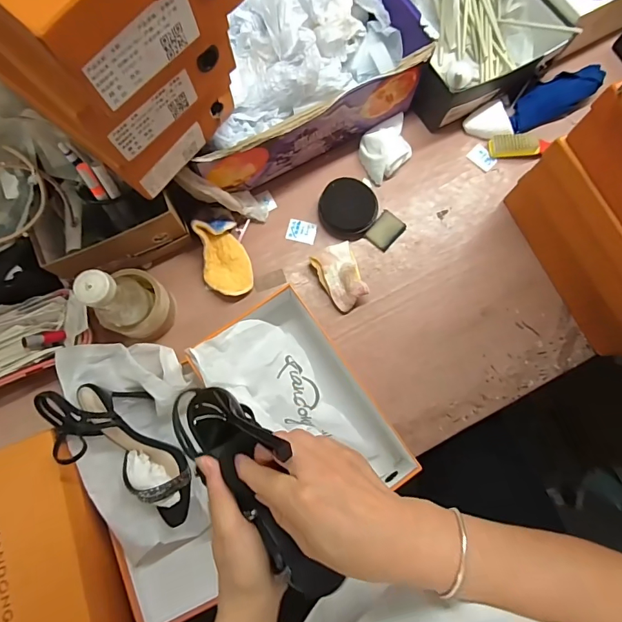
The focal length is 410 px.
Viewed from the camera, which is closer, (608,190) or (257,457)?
(257,457)

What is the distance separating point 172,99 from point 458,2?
0.583 m

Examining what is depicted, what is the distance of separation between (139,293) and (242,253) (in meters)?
0.173

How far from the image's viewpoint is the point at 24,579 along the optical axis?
0.476 metres

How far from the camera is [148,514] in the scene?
528mm

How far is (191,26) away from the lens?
12.87 inches

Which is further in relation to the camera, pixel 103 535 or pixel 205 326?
pixel 205 326

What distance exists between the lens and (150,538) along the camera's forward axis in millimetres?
515

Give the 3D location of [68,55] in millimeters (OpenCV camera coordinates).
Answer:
(-164, -173, 267)

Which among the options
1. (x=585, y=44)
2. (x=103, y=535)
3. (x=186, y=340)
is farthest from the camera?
(x=585, y=44)

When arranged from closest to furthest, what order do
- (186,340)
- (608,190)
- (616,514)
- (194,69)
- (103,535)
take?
1. (194,69)
2. (608,190)
3. (103,535)
4. (186,340)
5. (616,514)

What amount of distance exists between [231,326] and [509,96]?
2.038 feet

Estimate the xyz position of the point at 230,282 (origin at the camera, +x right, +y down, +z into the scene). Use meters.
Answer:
(-0.123, -0.046, 0.625)

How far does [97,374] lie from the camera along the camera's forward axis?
538mm

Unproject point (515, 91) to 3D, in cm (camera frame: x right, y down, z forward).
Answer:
(35.6, -38.4, 70.5)

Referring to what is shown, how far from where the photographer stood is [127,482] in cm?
53.1

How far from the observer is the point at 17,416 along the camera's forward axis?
0.578 meters

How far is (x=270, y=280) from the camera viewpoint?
0.645 m

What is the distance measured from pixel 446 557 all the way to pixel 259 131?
0.518 meters

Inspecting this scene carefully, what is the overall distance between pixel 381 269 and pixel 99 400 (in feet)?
1.427

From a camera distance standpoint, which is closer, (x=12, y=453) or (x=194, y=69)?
(x=194, y=69)

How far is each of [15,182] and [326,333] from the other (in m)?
0.470

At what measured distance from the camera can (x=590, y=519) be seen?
4.008 feet
